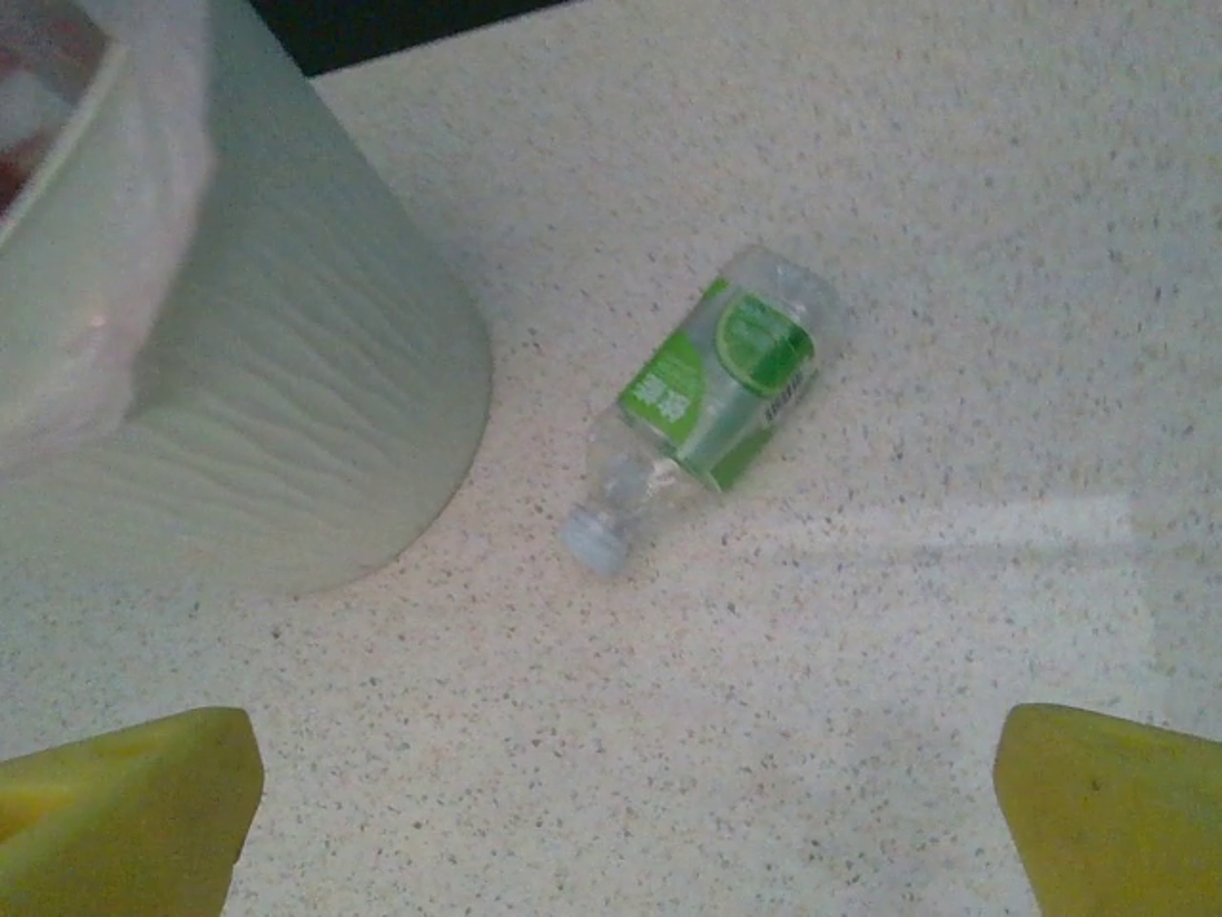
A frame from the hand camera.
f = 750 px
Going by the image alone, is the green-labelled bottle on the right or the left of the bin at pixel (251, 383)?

right

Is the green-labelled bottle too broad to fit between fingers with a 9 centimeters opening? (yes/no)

no

